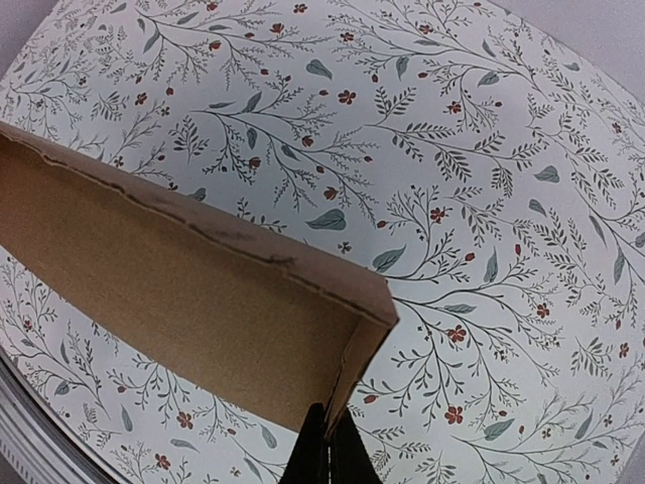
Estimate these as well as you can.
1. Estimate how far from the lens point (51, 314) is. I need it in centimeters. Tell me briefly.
Seen from the camera, point (51, 314) lies at a depth of 30.7 centimeters.
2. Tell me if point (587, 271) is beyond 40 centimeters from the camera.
no
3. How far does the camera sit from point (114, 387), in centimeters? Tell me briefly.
The estimated depth of point (114, 387) from the camera is 29.0 centimeters.
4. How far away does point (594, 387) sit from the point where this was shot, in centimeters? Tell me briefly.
Seen from the camera, point (594, 387) lies at a depth of 25.5 centimeters.
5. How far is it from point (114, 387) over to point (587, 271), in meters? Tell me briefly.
Between point (114, 387) and point (587, 271), the distance is 0.497 meters.
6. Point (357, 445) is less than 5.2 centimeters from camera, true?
no
